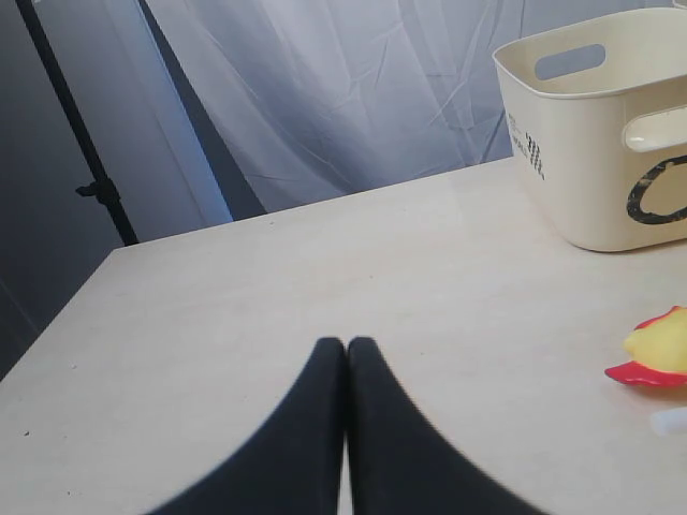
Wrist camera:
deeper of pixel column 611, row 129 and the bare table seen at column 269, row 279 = bare table seen at column 269, row 279
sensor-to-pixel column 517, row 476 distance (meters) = 0.302
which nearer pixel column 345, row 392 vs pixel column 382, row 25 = pixel column 345, row 392
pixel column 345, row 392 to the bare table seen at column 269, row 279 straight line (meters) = 0.484
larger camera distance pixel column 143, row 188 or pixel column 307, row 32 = pixel column 143, row 188
